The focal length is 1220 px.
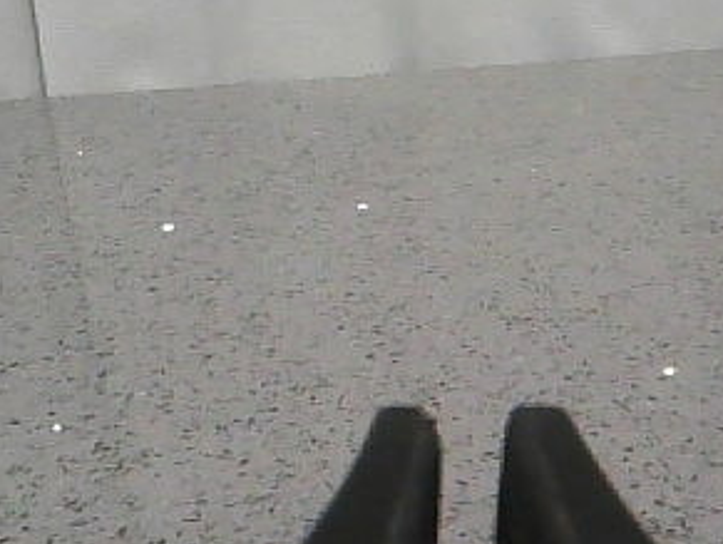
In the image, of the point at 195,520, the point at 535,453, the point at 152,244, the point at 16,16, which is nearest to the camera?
the point at 535,453

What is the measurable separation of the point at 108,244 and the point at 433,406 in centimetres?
17.0

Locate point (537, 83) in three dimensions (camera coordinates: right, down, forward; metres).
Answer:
(0.086, -0.092, 0.591)

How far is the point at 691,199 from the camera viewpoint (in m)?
0.445

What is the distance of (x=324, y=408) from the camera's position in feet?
1.100

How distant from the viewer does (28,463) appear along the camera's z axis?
32.7 centimetres

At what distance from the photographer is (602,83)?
0.583 meters

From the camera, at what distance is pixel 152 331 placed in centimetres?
38.6

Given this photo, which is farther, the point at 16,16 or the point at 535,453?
the point at 16,16

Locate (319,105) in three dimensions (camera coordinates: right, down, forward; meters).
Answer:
(-0.020, -0.079, 0.584)

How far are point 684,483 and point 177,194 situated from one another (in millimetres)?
261

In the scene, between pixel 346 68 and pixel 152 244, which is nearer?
pixel 152 244

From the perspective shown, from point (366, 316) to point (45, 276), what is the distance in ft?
0.388

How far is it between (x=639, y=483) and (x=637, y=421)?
27 millimetres

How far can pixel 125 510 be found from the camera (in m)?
0.304

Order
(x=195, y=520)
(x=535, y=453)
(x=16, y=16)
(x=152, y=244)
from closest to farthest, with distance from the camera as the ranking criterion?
(x=535, y=453)
(x=195, y=520)
(x=152, y=244)
(x=16, y=16)

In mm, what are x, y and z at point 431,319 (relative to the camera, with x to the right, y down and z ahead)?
(21, 14, 377)

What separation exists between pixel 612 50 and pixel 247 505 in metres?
0.399

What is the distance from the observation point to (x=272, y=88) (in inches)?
24.22

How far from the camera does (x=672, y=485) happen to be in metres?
0.289

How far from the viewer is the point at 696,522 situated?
0.906 feet

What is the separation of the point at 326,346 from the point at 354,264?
5.8 cm

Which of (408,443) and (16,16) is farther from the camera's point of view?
(16,16)
